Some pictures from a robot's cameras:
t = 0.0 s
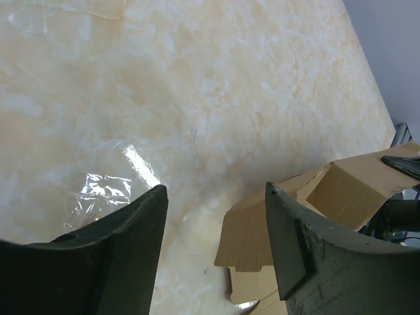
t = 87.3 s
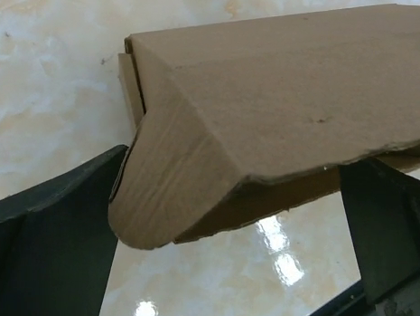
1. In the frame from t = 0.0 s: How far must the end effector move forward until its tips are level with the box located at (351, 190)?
2.6 cm.
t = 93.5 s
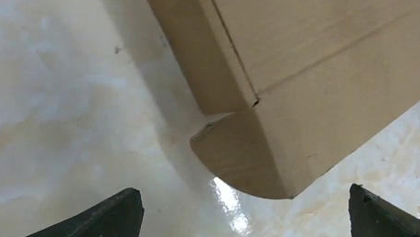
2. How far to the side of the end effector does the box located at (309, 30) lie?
Just about 3.0 cm to the right.
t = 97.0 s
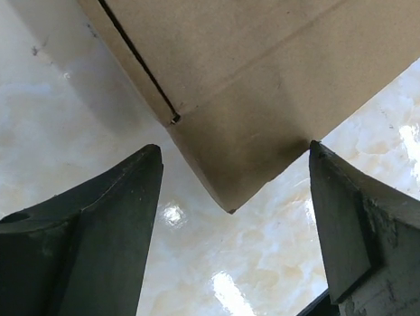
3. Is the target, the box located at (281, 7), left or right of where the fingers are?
Hmm, right.
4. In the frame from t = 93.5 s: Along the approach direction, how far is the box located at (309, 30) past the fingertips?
6.5 cm in the pointing direction.
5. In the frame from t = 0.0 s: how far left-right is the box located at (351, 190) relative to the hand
Best guess: 10.5 cm to the right.
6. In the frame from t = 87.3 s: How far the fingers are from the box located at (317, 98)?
That's about 6.9 cm.
